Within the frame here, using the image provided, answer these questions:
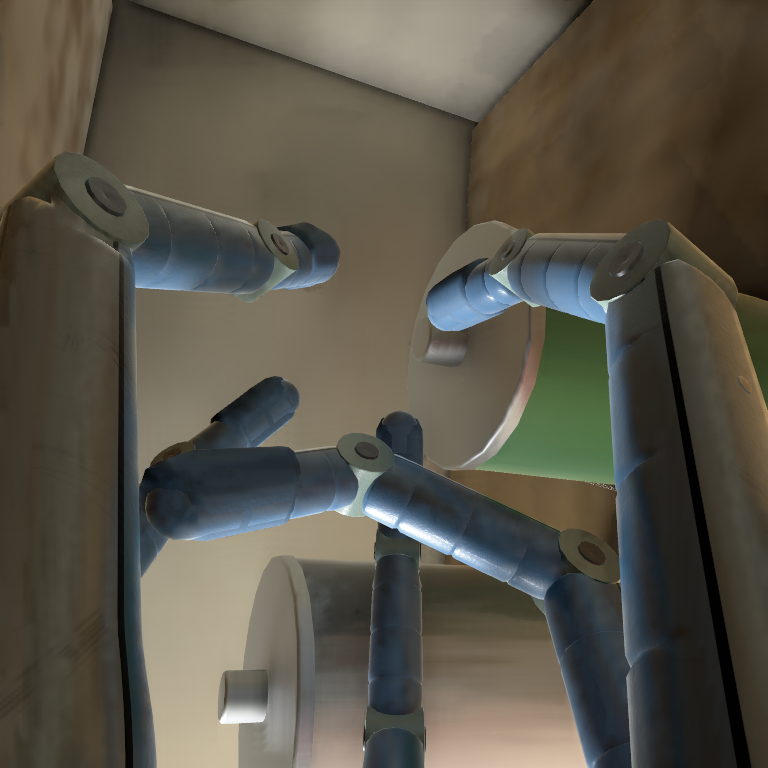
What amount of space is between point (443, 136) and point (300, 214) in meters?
0.154

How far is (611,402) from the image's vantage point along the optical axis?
6.8 centimetres

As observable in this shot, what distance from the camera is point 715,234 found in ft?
0.847

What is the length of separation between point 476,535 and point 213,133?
405mm

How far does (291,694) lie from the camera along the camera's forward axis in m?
0.166

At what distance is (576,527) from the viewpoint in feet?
1.028

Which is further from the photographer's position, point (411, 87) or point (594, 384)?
point (411, 87)

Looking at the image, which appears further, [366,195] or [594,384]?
[366,195]

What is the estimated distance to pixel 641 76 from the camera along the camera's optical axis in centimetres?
31.8

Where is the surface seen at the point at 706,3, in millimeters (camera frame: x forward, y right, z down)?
(283, 157, -185)

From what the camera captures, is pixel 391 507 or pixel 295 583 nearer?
pixel 391 507

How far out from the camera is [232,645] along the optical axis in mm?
382

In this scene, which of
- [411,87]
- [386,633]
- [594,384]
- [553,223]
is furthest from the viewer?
[411,87]

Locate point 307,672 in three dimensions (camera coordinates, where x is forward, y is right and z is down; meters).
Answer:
(0.164, -0.022, 0.081)

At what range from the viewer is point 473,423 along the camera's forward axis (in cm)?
18.2

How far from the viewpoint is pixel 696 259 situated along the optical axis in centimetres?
7.6

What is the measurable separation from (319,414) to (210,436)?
0.876ft

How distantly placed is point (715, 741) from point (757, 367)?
0.190 m

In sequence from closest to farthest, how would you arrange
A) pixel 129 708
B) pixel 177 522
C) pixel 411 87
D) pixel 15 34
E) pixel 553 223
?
pixel 129 708, pixel 177 522, pixel 15 34, pixel 553 223, pixel 411 87

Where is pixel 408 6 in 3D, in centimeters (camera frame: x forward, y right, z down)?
(40.0, 1.7, -26.0)

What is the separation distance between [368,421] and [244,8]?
30.9cm

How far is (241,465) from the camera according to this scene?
10.2 centimetres

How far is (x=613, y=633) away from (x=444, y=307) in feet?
0.278
